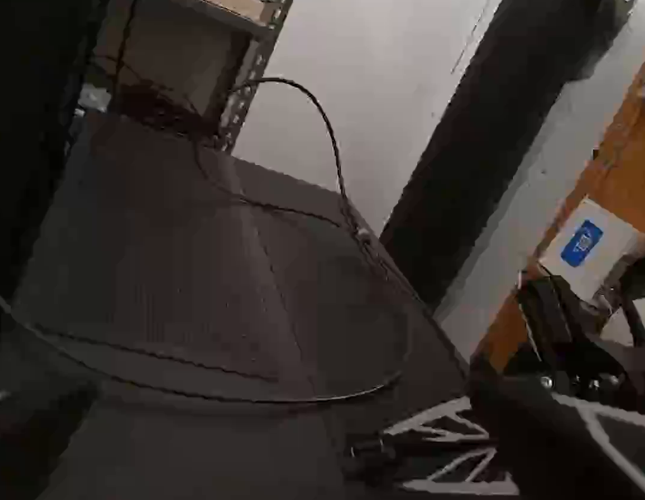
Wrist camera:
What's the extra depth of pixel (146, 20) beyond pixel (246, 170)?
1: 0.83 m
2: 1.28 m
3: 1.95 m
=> 1
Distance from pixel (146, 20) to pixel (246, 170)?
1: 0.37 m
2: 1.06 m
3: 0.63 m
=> 2
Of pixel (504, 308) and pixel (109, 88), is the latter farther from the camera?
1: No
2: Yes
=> 1
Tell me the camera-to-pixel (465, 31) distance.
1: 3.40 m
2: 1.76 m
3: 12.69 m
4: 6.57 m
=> 2
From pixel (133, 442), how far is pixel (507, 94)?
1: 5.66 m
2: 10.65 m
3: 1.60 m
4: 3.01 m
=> 3
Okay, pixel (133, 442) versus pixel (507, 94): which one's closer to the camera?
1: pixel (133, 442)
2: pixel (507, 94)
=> 1
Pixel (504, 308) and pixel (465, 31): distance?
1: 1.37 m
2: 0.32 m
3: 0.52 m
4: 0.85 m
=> 4
